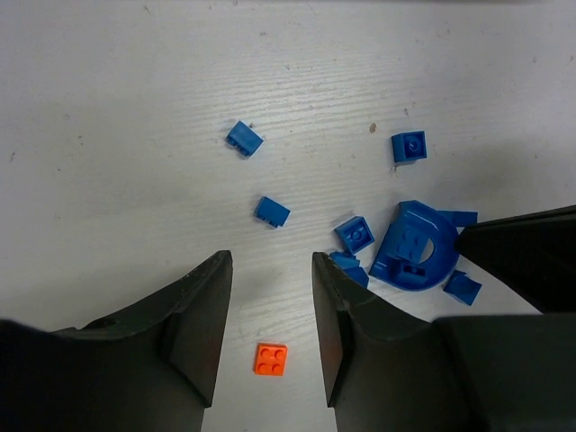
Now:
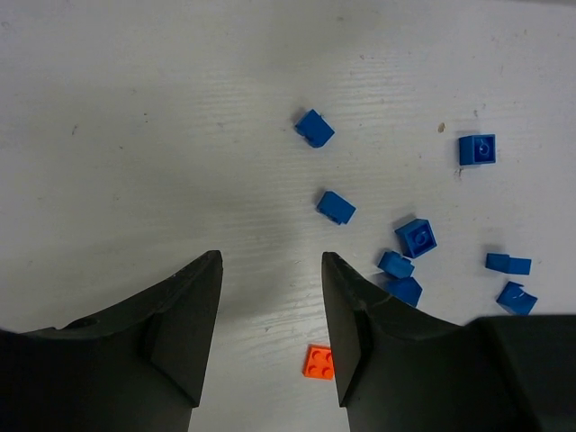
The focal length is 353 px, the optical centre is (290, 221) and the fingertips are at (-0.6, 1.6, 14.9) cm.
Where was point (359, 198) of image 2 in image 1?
[294, 201]
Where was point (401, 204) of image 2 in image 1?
[338, 204]
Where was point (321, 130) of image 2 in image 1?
[252, 139]
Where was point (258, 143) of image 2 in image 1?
[191, 156]
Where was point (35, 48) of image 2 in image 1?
out of view
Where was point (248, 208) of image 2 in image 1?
[187, 218]
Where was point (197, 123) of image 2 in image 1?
[131, 140]
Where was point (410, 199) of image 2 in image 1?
[347, 198]
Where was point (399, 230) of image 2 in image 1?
[337, 229]
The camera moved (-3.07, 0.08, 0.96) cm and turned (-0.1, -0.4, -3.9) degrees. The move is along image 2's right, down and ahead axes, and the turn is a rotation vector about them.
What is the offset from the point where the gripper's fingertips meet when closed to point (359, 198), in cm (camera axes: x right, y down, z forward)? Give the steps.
Same point in image 1: (294, 201)
Lens distortion: small
Corrected for the turn = (294, 201) rotated by (0.1, 0.4, 3.9) degrees = (298, 201)
Parallax in x = 298 - 359 = -61 px
Pixels from centre = 298 - 290 = 8 px
Depth = (focal length * move right - pixels from centre * move ahead) / parallax = (353 * (-3.07) - 8 * 0.96) / (-61) = (-1083.71 - 7.68) / (-61) = -1091.39 / (-61) = 17.9 cm
Right of the camera = (x - centre x) * depth / focal length = (359 - 290) * 17.9 / 353 = 3.5 cm
Down from the camera = (y - centre y) * depth / focal length = (198 - 221) * 17.9 / 353 = -1.2 cm
From the fingertips = (right, down, depth) - fingertips = (3.5, -1.2, 17.9) - (-0.6, 1.6, 14.9) = (4.1, -2.8, 3.0) cm
Between the fingers? no
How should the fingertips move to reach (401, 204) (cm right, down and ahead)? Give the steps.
Same point in image 1: (338, 204)
Lens distortion: small
Corrected for the turn = (338, 204) rotated by (0.1, 0.4, 3.9) degrees = (342, 207)
Parallax in x = 342 - 401 = -59 px
Pixels from centre = 342 - 290 = 52 px
Depth = (focal length * move right - pixels from centre * move ahead) / parallax = (353 * (-3.07) - 52 * 0.96) / (-59) = (-1083.71 - 49.92) / (-59) = -1133.63 / (-59) = 19.2 cm
Right of the camera = (x - centre x) * depth / focal length = (401 - 290) * 19.2 / 353 = 6.0 cm
Down from the camera = (y - centre y) * depth / focal length = (204 - 221) * 19.2 / 353 = -0.9 cm
From the fingertips = (right, down, depth) - fingertips = (6.0, -0.9, 19.2) - (-0.6, 1.6, 14.9) = (6.6, -2.5, 4.3) cm
Between the fingers? no
